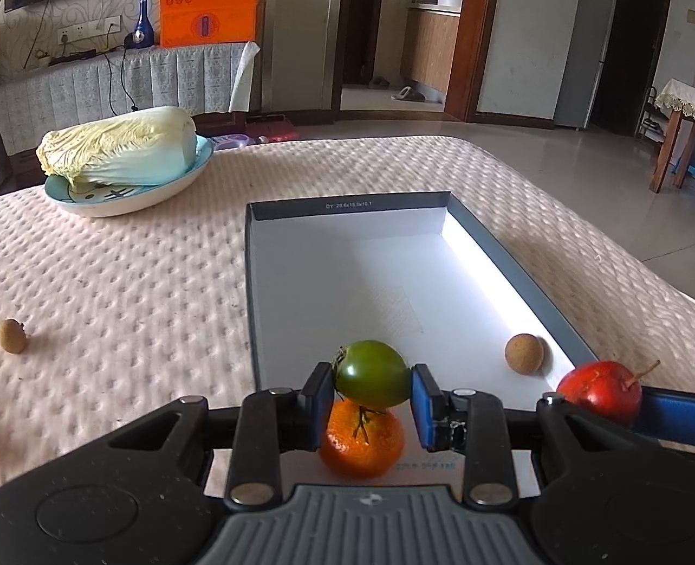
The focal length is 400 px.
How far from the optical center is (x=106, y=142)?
343mm

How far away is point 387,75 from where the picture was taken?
323.0 centimetres

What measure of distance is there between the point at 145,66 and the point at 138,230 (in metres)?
1.391

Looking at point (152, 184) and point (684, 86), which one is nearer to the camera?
point (152, 184)

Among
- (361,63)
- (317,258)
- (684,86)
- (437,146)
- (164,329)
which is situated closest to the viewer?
(164,329)

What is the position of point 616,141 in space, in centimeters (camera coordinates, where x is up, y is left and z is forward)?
(127.2, -239.8, 289.7)

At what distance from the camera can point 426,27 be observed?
274.7 cm

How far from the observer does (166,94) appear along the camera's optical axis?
1.403m

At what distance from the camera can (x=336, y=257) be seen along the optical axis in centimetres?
31.1

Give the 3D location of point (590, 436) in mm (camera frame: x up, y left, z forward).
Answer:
(-35, -54, 75)

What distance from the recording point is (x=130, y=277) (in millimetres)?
283

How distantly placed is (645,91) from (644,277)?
13.560 feet

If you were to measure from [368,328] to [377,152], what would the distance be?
333mm

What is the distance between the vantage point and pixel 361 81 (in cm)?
314.0

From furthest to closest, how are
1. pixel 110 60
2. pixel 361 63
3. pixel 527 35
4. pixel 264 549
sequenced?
pixel 361 63 → pixel 527 35 → pixel 110 60 → pixel 264 549

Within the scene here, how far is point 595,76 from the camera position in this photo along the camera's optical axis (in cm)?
257.7

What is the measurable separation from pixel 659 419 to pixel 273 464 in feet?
0.416

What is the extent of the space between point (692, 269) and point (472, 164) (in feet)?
5.218

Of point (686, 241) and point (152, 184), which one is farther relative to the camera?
point (686, 241)

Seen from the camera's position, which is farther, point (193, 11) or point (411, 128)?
point (411, 128)

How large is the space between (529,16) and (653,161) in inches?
65.89

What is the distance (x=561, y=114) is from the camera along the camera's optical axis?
8.914ft

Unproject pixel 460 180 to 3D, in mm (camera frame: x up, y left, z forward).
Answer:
(123, -135, 464)
